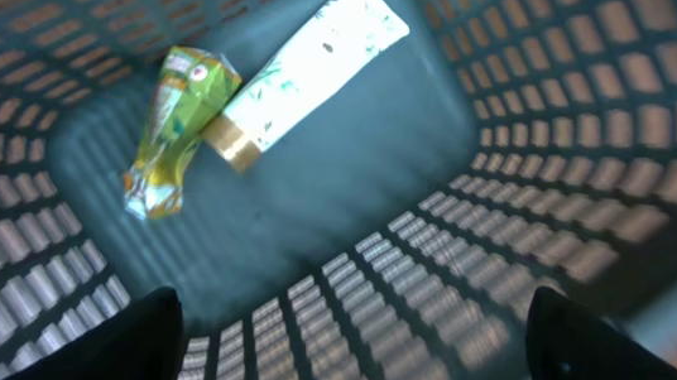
Relative to the gripper, the green packet located at 198,77 is on the left.
Along the camera's viewing axis, the green packet located at 198,77 is 316 millimeters out.
